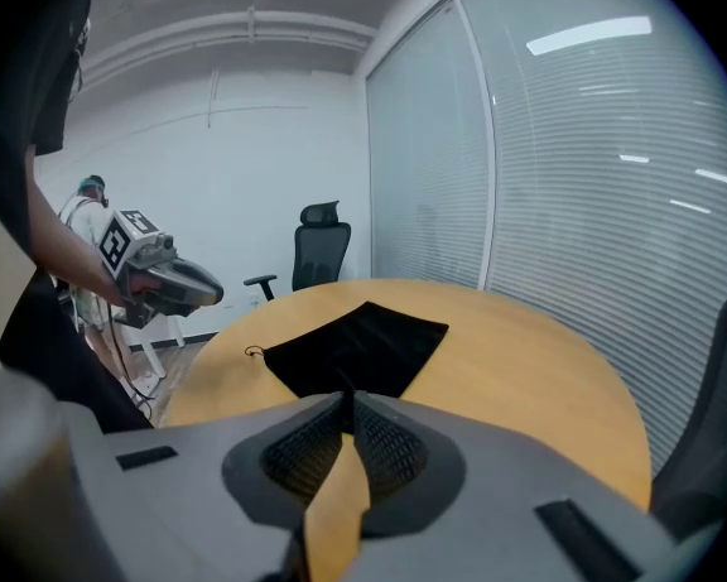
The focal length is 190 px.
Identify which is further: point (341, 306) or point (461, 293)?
point (461, 293)

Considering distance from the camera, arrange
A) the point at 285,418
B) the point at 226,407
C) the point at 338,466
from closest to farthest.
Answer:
the point at 285,418
the point at 338,466
the point at 226,407

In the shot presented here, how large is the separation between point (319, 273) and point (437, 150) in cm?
101.3

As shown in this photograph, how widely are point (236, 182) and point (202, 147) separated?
0.46 metres

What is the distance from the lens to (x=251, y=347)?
13.63 inches

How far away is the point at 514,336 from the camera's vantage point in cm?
39.5

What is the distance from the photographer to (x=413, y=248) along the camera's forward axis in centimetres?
117.4

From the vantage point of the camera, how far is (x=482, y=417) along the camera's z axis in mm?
208

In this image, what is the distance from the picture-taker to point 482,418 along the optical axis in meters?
0.21

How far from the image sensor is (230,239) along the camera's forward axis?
137.0 cm

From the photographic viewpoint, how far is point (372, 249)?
168.0 centimetres

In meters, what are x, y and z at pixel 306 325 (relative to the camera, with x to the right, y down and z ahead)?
(-0.142, 0.084, 0.453)

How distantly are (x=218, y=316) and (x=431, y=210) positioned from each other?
1.94m

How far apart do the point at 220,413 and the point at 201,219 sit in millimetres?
1725

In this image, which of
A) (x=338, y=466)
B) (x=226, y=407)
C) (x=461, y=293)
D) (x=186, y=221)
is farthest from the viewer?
(x=186, y=221)

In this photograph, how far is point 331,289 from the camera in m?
0.73

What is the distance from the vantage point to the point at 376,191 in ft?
4.74

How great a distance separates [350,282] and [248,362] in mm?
565

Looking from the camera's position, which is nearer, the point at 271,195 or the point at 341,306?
the point at 341,306

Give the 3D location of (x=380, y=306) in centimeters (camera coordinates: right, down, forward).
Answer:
(5.1, 4.5, 56.0)

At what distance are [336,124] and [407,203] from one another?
1.04 meters

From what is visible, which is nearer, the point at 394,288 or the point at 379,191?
the point at 394,288

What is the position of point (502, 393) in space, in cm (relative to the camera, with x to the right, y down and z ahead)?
(22.3, 15.9, 24.3)
